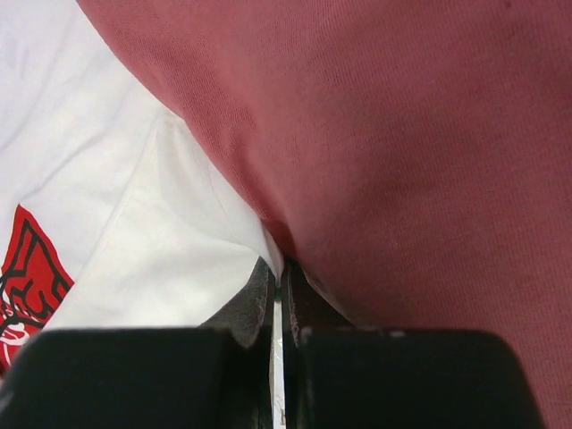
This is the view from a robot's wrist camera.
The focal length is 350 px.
Please report the distance between the lens and the surface at (331,32). Give it in mm. Answer in a sentence.
Answer: The surface at (331,32) lies at roughly 97mm from the camera.
Give me the range from the camera to the surface at (526,110). Give it in mm. Answer in a sentence.
Answer: The estimated depth of the surface at (526,110) from the camera is 85mm.
Which has the larger depth value, the surface at (63,299) or the surface at (403,248)? Answer in a sentence.
Answer: When the surface at (63,299) and the surface at (403,248) are compared by camera distance, the farther is the surface at (63,299).
How far away does the surface at (369,61) sit from the point where this was shot? Give it in mm. Answer in a sentence.
Answer: In this image, the depth of the surface at (369,61) is roughly 95mm.
